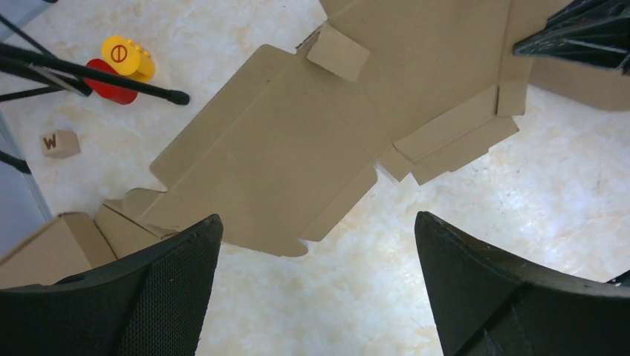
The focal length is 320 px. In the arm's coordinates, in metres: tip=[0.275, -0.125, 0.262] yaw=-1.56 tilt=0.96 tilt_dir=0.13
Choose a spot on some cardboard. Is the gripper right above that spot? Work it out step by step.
Cardboard: pixel (64, 250)
Going straight down, the gripper lands at: (354, 209)
Gap right in the picture: about -0.321 m
Gap up in the picture: about -0.046 m
Picture right, in the arm's axes = (cos(yaw), sin(yaw)) = (cos(-1.56), sin(-1.56)) = (0.011, -1.000)
Picture up, in the arm's axes = (-sin(yaw), cos(yaw)) = (1.000, 0.011)
Move = gap right * picture right + gap up * picture up = -0.321 * (0.011, -1.000) + (-0.046) * (1.000, 0.011) = (-0.050, 0.320) m
New position = tip + move = (0.275, -0.125) + (-0.050, 0.320) = (0.225, 0.195) m
Distance to move = sqrt((-0.050)^2 + 0.320^2) = 0.324 m
Lined up (within 0.02 m)? 0.324 >= 0.02, so no
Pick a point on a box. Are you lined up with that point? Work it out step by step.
Box: pixel (130, 236)
Going straight down, the gripper lands at: (354, 209)
Gap right in the picture: about -0.265 m
Gap up in the picture: about -0.033 m
Picture right, in the arm's axes = (cos(yaw), sin(yaw)) = (cos(-1.56), sin(-1.56)) = (0.011, -1.000)
Picture up, in the arm's axes = (-sin(yaw), cos(yaw)) = (1.000, 0.011)
Move = gap right * picture right + gap up * picture up = -0.265 * (0.011, -1.000) + (-0.033) * (1.000, 0.011) = (-0.036, 0.265) m
New position = tip + move = (0.275, -0.125) + (-0.036, 0.265) = (0.239, 0.140) m
Distance to move = sqrt((-0.036)^2 + 0.265^2) = 0.267 m
Lined up (within 0.02 m)? 0.267 >= 0.02, so no
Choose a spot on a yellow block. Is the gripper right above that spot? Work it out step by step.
Yellow block: pixel (125, 55)
Going straight down, the gripper lands at: (354, 209)
Gap right in the picture: about -0.292 m
Gap up in the picture: about 0.200 m
Picture right, in the arm's axes = (cos(yaw), sin(yaw)) = (cos(-1.56), sin(-1.56)) = (0.011, -1.000)
Picture up, in the arm's axes = (-sin(yaw), cos(yaw)) = (1.000, 0.011)
Move = gap right * picture right + gap up * picture up = -0.292 * (0.011, -1.000) + 0.200 * (1.000, 0.011) = (0.197, 0.294) m
New position = tip + move = (0.275, -0.125) + (0.197, 0.294) = (0.472, 0.169) m
Distance to move = sqrt(0.197^2 + 0.294^2) = 0.354 m
Lined up (within 0.02 m)? 0.354 >= 0.02, so no
